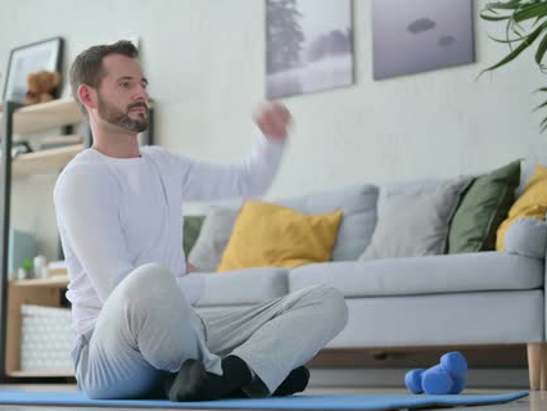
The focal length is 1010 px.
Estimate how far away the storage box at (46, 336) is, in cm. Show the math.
Endpoints: (45, 306), (45, 375)
Real size ≈ 33.9 cm
Size in the image = 375 - 306 = 69 px
Depth = focal length × real size / size in the image = 1010 × 33.9 / 69 = 496.2 cm
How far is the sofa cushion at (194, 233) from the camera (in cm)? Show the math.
Endpoints: (199, 215), (185, 255)
Real size ≈ 19.6 cm
Size in the image = √((199 - 185)² + (255 - 215)²) = 42 px
Depth = focal length × real size / size in the image = 1010 × 19.6 / 42 = 471.3 cm
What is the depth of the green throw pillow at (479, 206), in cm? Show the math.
Endpoints: (513, 161), (473, 252)
Real size ≈ 35.6 cm
Size in the image = √((513 - 473)² + (252 - 161)²) = 99 px
Depth = focal length × real size / size in the image = 1010 × 35.6 / 99 = 363.2 cm
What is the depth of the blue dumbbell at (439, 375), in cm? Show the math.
Endpoints: (405, 373), (467, 373)
Real size ≈ 14.6 cm
Size in the image = 467 - 405 = 62 px
Depth = focal length × real size / size in the image = 1010 × 14.6 / 62 = 237.8 cm
